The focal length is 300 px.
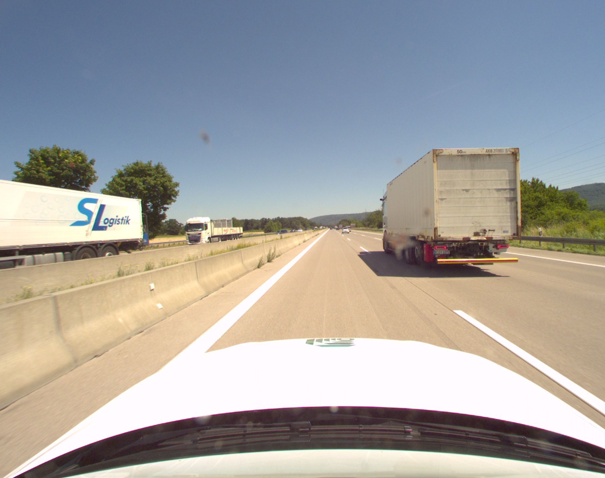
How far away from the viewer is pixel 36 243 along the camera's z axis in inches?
482

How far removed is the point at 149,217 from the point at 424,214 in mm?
16499

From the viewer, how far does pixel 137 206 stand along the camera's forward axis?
59.3 ft

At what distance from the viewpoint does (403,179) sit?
480 inches

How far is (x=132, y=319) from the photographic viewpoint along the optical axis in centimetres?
478

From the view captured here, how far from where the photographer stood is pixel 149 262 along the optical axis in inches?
362

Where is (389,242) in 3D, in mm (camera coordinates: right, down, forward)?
(4683, 192, 15481)

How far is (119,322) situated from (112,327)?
15 cm

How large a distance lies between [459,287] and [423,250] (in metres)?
3.09

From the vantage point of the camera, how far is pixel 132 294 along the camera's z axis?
4.95 metres

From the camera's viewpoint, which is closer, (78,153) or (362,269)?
(362,269)

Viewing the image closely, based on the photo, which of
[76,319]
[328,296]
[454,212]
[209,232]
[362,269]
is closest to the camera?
[76,319]

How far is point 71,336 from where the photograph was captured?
3.80 m

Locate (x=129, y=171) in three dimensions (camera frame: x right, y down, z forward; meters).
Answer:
(-22.03, -8.69, 40.29)

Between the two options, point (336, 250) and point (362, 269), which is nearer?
point (362, 269)

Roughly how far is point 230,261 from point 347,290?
4.03m

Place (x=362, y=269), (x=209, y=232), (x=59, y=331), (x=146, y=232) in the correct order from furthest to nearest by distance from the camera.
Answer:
(x=209, y=232) → (x=146, y=232) → (x=362, y=269) → (x=59, y=331)

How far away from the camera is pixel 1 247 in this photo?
1100 cm

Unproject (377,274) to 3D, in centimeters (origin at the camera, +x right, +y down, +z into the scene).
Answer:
(243, 111, 944)

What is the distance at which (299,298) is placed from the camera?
6587 millimetres

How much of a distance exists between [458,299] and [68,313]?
6290mm

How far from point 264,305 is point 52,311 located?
3.20m
